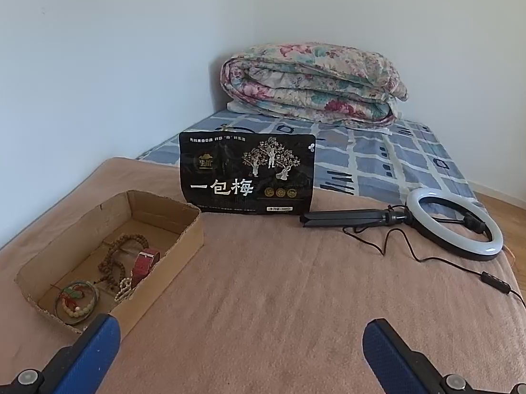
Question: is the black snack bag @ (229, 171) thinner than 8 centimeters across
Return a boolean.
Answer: false

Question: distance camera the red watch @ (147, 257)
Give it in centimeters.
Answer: 34.4

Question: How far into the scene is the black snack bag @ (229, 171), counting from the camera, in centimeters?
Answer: 50.8

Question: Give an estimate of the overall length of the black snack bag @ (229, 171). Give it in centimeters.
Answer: 23.3

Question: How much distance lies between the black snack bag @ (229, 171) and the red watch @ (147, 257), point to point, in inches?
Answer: 9.2

